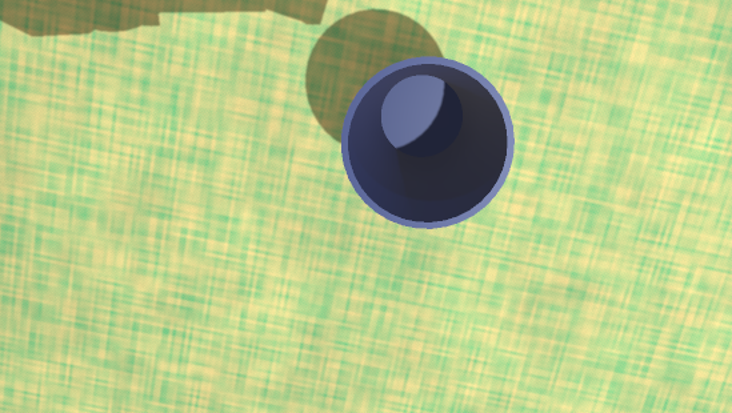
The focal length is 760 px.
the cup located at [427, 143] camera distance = 43.2 cm.
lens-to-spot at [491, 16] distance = 41.9 cm.
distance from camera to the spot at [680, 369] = 46.1 cm.
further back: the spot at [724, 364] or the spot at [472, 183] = The spot at [724, 364].
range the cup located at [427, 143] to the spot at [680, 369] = 21.2 cm.
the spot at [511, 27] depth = 41.9 cm.
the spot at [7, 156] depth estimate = 45.0 cm.
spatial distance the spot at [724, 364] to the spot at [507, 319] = 13.8 cm.
